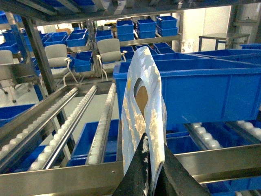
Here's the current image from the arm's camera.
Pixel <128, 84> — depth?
15 centimeters
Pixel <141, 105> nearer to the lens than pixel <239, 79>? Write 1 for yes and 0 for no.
1
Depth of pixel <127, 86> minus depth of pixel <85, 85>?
-112 centimeters
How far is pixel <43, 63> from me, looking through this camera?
101 centimeters
